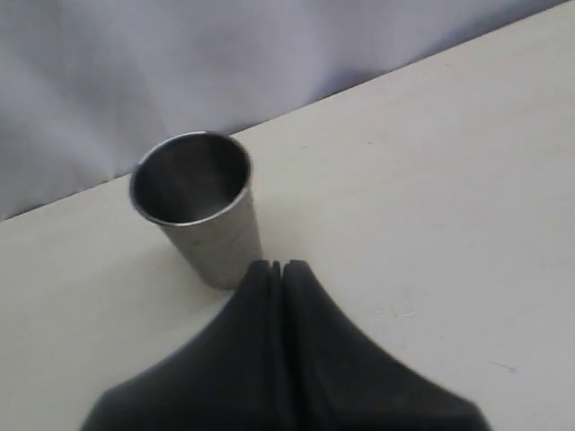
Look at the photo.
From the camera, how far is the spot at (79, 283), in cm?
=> about 41.8 centimeters
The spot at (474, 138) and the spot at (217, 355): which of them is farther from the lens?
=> the spot at (474, 138)
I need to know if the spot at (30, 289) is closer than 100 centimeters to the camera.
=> yes
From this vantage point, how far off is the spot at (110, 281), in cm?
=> about 41.5 centimeters
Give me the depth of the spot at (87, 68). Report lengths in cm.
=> about 40.1 centimeters
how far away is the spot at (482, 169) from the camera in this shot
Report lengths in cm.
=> about 43.9 centimeters
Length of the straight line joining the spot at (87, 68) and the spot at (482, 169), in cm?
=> about 38.4 centimeters
